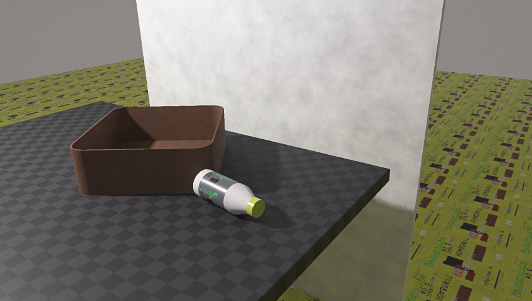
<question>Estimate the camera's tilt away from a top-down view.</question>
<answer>68 deg.</answer>
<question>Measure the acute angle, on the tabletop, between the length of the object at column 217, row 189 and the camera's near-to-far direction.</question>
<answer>46 deg.</answer>
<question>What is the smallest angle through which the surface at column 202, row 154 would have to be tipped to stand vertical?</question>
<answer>0 deg.</answer>
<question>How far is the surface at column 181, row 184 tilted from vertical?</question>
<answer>0 deg.</answer>
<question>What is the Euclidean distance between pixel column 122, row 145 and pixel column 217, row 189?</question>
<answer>40.4 cm.</answer>
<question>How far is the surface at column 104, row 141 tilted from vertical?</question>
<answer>0 deg.</answer>
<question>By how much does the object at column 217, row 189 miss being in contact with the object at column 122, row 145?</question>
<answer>0.8 cm.</answer>
